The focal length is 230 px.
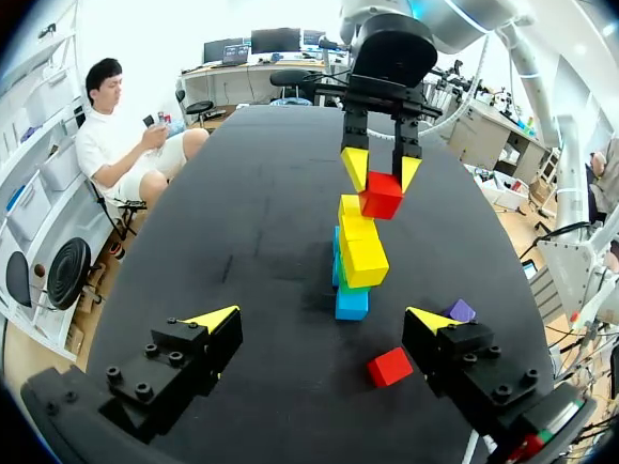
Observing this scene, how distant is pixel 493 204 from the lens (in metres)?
1.574

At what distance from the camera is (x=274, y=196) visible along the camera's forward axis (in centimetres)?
36.3

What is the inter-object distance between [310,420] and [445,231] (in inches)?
13.17

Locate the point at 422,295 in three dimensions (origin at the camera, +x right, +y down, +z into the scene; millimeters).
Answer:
(143, 82, 252)

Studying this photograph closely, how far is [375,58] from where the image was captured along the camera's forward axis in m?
0.145

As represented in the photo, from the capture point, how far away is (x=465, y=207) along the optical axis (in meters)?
0.371

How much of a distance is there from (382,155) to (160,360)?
519 mm

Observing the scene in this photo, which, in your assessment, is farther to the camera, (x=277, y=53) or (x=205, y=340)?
(x=277, y=53)

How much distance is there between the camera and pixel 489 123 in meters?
1.276

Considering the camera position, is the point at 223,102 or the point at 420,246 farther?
the point at 223,102

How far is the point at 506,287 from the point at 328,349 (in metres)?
0.298

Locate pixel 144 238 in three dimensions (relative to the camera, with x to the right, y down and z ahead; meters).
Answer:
(-0.265, 0.012, 0.291)

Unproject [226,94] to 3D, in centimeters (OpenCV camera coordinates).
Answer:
(-120.9, -193.0, 260.3)

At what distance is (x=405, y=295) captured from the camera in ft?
0.829

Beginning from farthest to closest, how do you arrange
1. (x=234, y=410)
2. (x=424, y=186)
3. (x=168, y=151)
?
(x=168, y=151), (x=424, y=186), (x=234, y=410)

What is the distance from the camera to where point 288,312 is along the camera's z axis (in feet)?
0.780

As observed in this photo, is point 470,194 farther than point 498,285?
Yes

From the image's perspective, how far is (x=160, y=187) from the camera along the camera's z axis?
2.561 ft

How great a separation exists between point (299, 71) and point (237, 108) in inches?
42.41

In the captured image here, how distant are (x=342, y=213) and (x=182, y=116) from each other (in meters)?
2.778

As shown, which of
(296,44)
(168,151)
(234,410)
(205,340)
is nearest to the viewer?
(205,340)

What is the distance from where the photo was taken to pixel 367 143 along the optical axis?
0.599ft

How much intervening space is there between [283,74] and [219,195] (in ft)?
4.912
